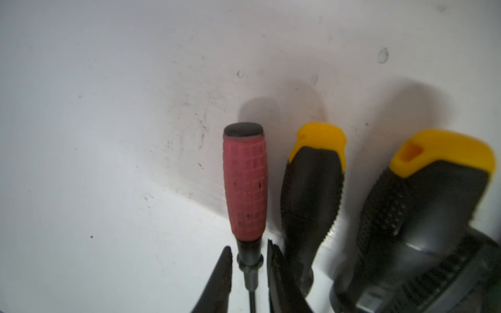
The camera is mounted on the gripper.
Gripper-to-red-handled screwdriver near 245,186 alignment offset, please. [centimeters] Answer: 0.2 cm to the left, then 4.2 cm up
